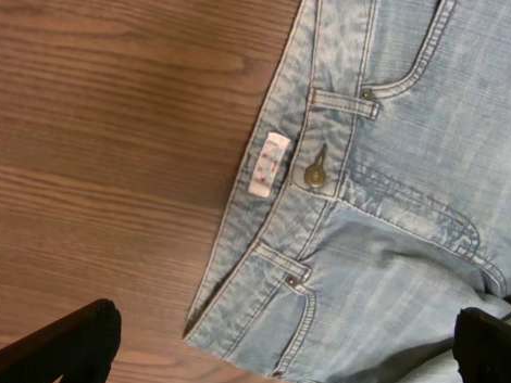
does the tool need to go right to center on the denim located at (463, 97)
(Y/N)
Y.
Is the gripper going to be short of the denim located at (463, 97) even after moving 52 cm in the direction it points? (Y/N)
N.
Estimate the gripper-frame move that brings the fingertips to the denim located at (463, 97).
Right: 13.9 cm, up: 2.0 cm, forward: 21.5 cm.
